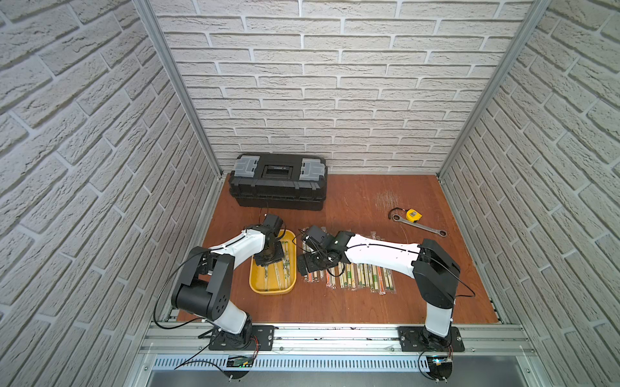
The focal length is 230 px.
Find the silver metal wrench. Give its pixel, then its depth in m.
(397, 218), 1.053 m
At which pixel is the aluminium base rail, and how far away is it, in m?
(348, 349), 0.750 m
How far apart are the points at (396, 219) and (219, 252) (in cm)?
78.3
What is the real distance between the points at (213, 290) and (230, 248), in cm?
9.9
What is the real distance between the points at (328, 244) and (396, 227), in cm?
47.3
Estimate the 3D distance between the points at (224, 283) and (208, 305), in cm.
4.7
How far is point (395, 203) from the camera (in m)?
1.112
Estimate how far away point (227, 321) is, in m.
0.565
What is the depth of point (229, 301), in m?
0.501
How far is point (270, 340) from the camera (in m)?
0.750
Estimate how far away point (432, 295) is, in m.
0.482
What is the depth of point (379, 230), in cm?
102.1
